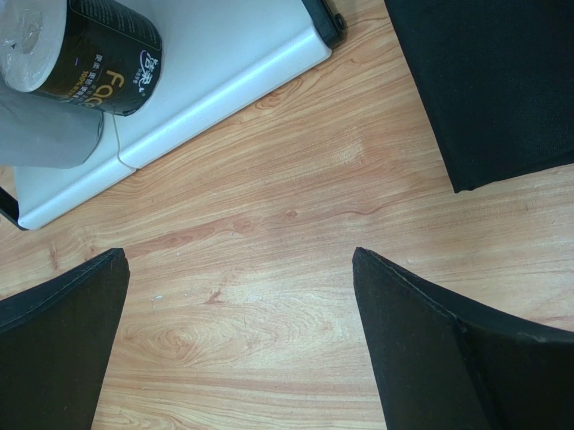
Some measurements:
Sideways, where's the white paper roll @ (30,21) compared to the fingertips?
left: 16.1cm
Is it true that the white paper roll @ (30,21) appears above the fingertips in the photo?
yes
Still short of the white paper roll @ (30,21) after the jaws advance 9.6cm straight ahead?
yes
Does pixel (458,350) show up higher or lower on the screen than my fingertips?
lower
